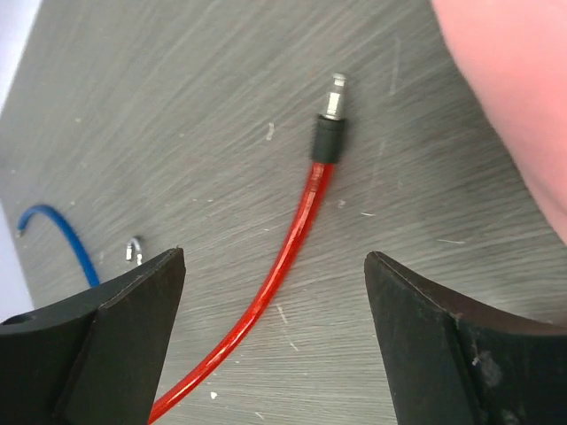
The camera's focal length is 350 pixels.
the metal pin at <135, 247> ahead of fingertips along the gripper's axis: 14 cm
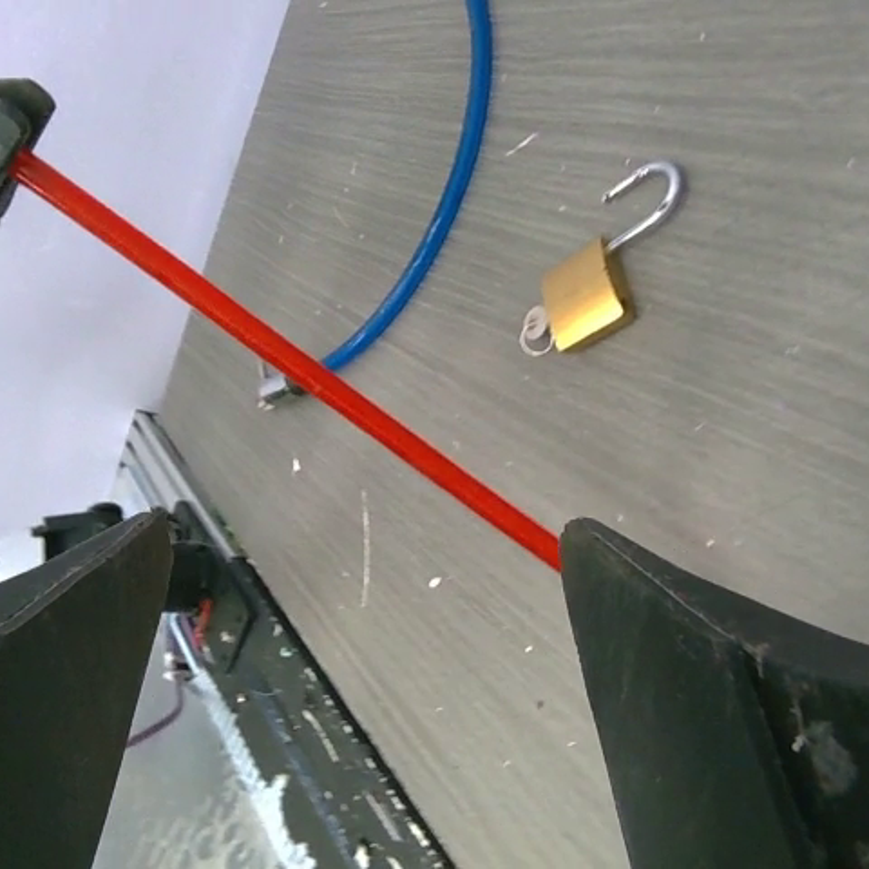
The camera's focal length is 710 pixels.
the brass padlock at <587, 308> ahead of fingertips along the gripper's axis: 19 cm
